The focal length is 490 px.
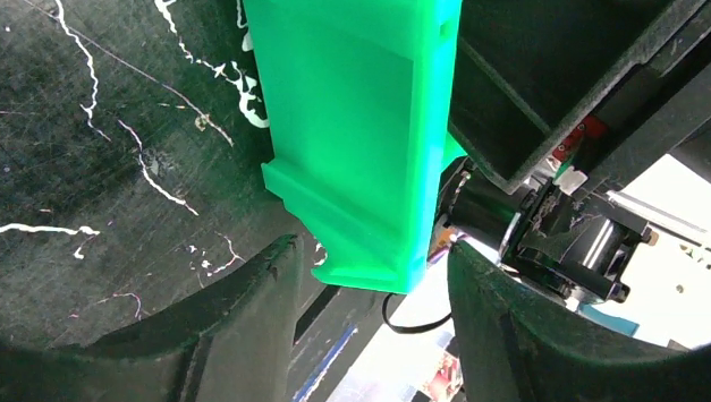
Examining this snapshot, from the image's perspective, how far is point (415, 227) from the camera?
148 millimetres

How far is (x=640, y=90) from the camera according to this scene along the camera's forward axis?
12.2 cm

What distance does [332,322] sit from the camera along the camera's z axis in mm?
357

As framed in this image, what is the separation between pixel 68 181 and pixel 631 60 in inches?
6.01

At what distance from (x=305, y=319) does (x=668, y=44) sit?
0.260 meters

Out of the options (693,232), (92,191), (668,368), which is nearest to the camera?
(668,368)

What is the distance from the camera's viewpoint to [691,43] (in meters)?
0.107

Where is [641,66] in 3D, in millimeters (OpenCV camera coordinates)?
(72, -34, 118)

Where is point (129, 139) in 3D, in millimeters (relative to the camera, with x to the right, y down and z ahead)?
(-68, -19, 151)

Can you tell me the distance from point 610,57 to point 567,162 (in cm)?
3.5

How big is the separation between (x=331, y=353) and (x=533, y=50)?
0.993 feet

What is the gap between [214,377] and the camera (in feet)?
0.242

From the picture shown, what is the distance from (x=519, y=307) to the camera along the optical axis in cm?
8.9

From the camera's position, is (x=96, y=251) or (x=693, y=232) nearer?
(x=96, y=251)

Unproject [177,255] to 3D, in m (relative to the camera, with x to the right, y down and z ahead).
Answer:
(-0.068, 0.021, 0.192)

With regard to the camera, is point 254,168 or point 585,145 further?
point 254,168

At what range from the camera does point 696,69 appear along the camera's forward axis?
0.110m

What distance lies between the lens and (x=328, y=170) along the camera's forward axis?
0.167 metres

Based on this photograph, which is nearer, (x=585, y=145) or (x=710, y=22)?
(x=710, y=22)

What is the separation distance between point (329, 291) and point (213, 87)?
0.195 meters

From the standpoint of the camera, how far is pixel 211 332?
0.079m

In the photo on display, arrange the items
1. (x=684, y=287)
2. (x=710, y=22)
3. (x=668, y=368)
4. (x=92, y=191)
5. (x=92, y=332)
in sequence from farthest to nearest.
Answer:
1. (x=684, y=287)
2. (x=92, y=332)
3. (x=92, y=191)
4. (x=710, y=22)
5. (x=668, y=368)

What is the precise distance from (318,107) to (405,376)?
567mm
